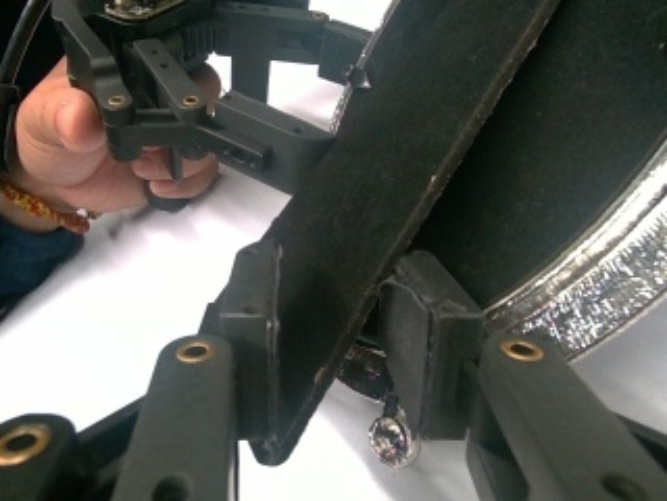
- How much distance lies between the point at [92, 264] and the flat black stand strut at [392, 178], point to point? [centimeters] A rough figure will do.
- 23 centimeters
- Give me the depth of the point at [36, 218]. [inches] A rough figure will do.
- 10 inches
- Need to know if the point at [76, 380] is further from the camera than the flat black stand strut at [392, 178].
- yes
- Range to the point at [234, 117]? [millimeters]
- 152 millimeters
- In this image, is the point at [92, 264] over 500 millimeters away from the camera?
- no
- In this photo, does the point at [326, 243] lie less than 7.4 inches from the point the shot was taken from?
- yes
